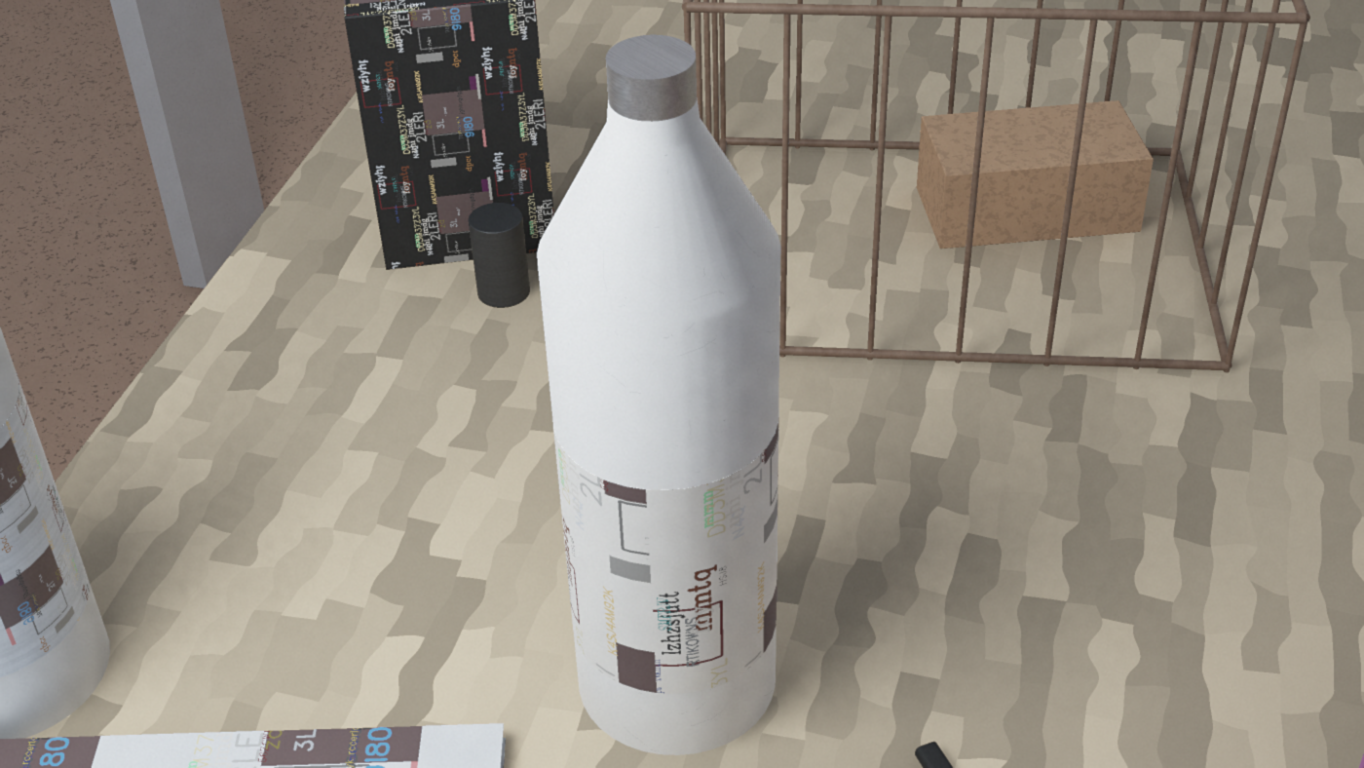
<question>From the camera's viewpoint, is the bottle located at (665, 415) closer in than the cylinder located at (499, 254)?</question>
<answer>yes</answer>
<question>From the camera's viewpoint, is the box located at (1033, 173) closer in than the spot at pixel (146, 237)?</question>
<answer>yes</answer>
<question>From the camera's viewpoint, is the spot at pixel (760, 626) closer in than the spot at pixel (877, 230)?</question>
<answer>yes</answer>
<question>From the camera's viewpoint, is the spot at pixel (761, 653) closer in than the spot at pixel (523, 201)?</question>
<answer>yes</answer>
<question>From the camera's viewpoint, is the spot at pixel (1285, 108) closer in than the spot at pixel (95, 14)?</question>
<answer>yes</answer>
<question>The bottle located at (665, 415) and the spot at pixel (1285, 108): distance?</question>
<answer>38.3 cm</answer>
